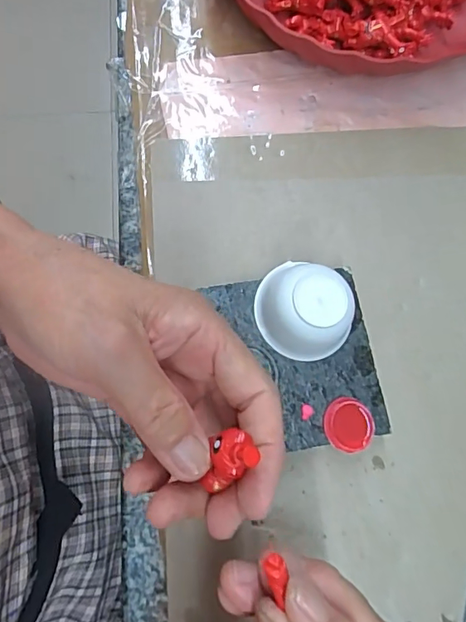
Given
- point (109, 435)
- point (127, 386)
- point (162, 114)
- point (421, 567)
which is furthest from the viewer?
point (109, 435)

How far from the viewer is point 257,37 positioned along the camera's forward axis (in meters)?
0.332

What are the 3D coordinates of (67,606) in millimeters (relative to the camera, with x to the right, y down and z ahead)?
(-109, 189, 333)

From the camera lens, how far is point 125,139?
318mm

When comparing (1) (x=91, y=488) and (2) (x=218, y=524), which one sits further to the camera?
(1) (x=91, y=488)

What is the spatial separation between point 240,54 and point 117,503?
35.0 centimetres

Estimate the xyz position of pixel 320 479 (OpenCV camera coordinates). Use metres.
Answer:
(0.050, 0.094, 0.291)

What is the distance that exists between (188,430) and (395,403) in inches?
6.66

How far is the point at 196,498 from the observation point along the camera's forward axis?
18.9 centimetres

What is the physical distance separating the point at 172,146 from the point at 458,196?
0.206m

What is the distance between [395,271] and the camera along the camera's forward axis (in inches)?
12.45

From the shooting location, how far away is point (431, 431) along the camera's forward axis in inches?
11.91

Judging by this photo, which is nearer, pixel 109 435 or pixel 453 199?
pixel 453 199

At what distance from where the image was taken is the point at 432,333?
1.030 feet

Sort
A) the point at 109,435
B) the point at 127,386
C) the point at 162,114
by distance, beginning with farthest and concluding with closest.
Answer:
the point at 109,435 > the point at 162,114 > the point at 127,386

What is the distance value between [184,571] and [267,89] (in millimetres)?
314

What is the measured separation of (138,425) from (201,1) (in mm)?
327

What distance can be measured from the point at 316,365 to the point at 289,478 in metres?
0.066

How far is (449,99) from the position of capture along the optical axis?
1.110ft

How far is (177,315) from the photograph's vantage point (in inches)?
7.19

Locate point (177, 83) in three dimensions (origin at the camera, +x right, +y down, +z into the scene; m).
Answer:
(-0.041, -0.169, 0.319)

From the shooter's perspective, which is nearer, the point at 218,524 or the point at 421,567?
the point at 218,524

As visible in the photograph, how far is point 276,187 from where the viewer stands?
313 millimetres
